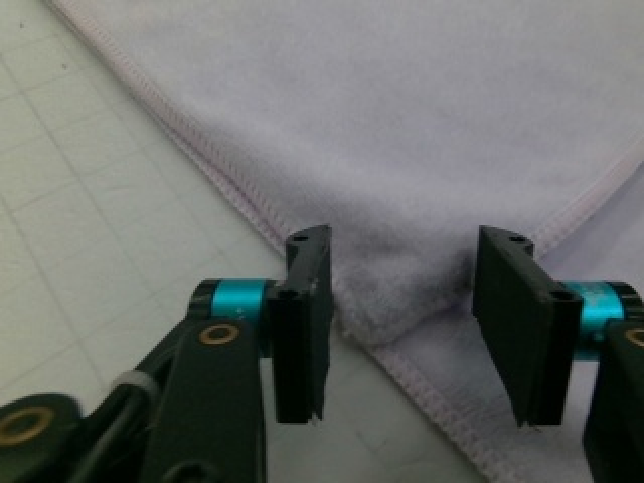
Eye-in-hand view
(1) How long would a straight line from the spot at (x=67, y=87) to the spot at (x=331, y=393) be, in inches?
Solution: 5.4
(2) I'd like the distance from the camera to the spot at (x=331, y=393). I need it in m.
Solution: 0.104
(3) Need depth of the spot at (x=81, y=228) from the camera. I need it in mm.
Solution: 129
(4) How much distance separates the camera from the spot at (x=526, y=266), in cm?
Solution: 7.8
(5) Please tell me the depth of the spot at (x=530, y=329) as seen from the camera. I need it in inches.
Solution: 2.8
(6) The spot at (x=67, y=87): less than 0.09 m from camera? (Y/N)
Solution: N
